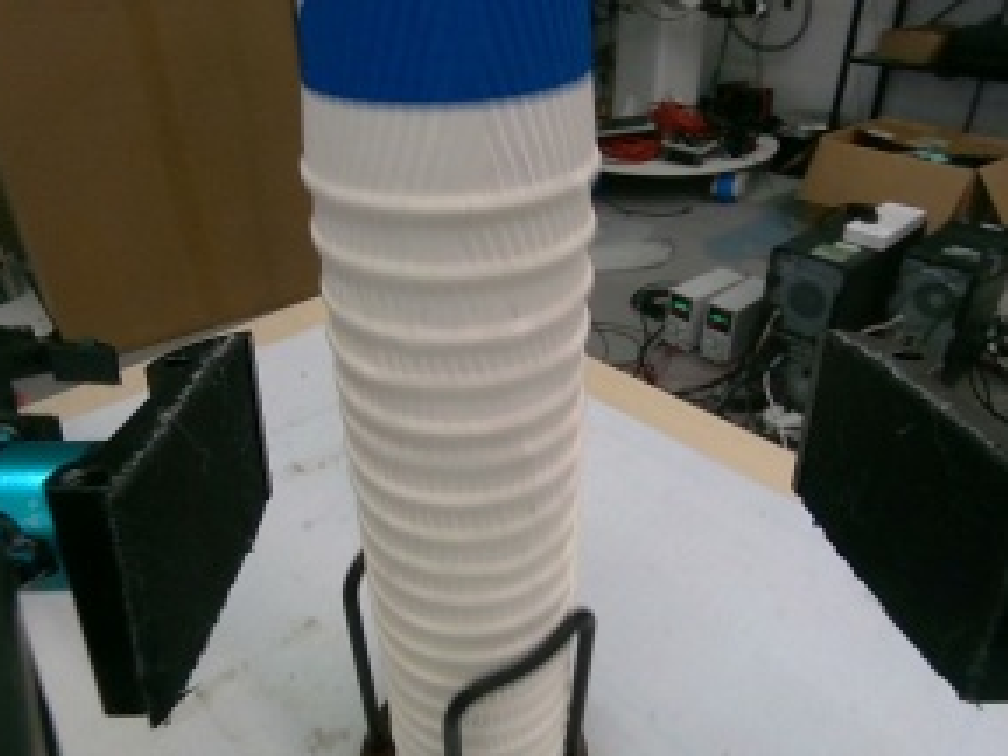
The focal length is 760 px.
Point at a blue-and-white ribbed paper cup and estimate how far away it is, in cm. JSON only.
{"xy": [449, 145], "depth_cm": 16.4}
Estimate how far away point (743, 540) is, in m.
0.481
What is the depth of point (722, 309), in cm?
181.5
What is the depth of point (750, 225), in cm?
265.0
